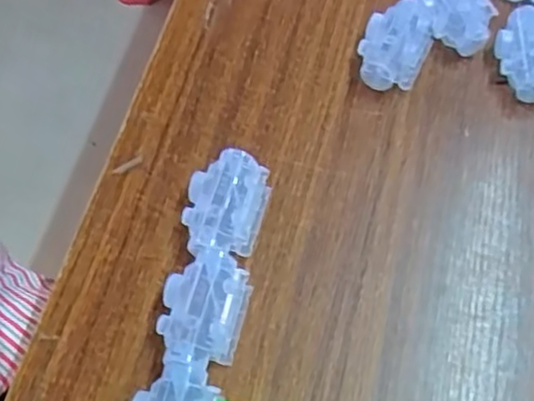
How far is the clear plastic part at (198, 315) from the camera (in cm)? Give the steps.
Edge pixels: (204, 249), (204, 366)
True size ≈ 6.6 cm
Size in the image = 366 - 249 = 117 px
Focal length ≈ 630 px
Depth = focal length × true size / size in the image = 630 × 6.6 / 117 = 35.5 cm
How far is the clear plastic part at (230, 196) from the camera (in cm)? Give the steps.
Edge pixels: (230, 148), (231, 254)
True size ≈ 6.5 cm
Size in the image = √((231 - 230)² + (254 - 148)²) = 106 px
Depth = focal length × true size / size in the image = 630 × 6.5 / 106 = 38.6 cm
